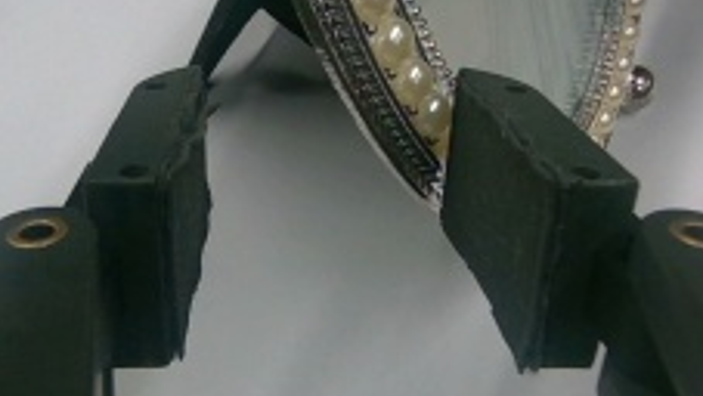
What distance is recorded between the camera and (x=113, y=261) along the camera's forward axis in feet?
0.249

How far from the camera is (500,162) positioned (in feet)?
0.297

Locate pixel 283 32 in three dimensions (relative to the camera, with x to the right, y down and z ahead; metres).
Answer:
(-0.023, -0.054, 0.215)

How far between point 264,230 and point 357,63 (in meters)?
0.089

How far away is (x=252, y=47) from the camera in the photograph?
21.2 cm

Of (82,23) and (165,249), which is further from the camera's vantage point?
(82,23)

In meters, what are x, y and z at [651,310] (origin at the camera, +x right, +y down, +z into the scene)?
(0.030, 0.011, 0.072)

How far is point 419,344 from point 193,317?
55 mm

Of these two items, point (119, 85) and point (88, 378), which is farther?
point (119, 85)

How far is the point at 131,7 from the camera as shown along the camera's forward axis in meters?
0.225

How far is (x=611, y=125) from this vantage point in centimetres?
16.5

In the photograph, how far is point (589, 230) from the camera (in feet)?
0.264

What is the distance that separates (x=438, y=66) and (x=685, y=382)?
0.057 metres

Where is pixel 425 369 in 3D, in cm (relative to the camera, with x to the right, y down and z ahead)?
(1.6, 3.8, 15.6)

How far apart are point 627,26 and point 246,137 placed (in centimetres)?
10.3

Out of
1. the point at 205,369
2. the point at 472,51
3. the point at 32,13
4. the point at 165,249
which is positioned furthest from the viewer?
the point at 32,13

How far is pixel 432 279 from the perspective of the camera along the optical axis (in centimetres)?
16.7

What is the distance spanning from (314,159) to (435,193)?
8.3cm

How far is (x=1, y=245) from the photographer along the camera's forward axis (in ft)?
0.224

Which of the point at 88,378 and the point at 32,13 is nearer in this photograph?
the point at 88,378

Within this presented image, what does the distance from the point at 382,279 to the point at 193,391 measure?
2.04 inches

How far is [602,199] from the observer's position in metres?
0.079

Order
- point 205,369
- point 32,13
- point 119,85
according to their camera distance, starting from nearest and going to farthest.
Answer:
point 205,369 → point 119,85 → point 32,13
